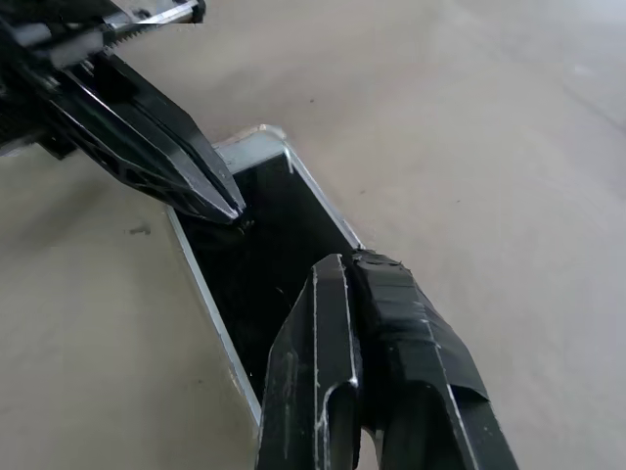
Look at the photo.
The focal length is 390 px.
<question>The spot at 496,427 or the spot at 516,307: which one is farther away from the camera?</question>
<answer>As for the spot at 496,427 and the spot at 516,307, the farther away is the spot at 516,307.</answer>
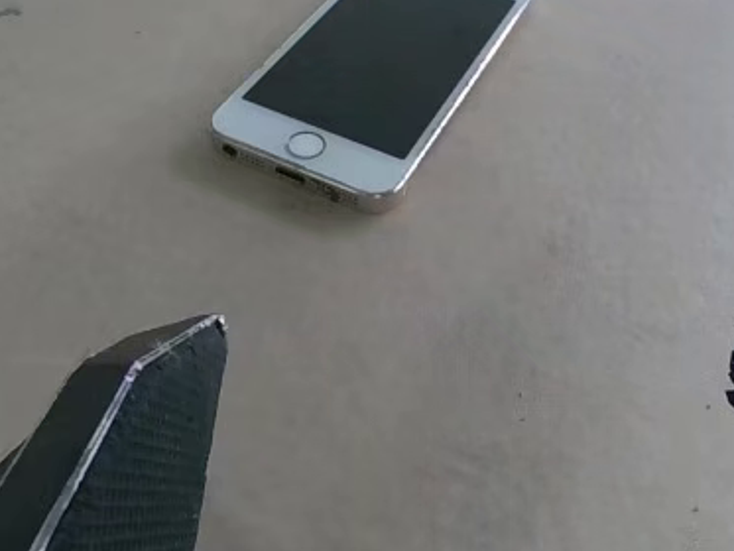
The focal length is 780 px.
<question>The spot at 426,477 or the spot at 97,252: which one is farther away from the camera?</question>
<answer>As for the spot at 426,477 and the spot at 97,252, the farther away is the spot at 97,252.</answer>
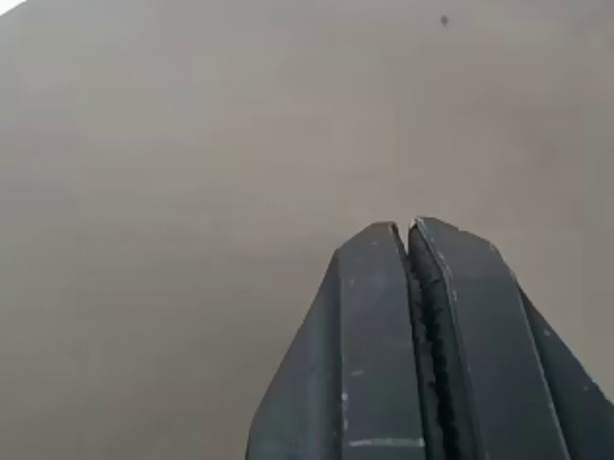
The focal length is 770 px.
<question>The spot at 84,22 or the spot at 356,412: which one is farther away from the camera?</question>
<answer>As for the spot at 84,22 and the spot at 356,412, the farther away is the spot at 84,22.</answer>
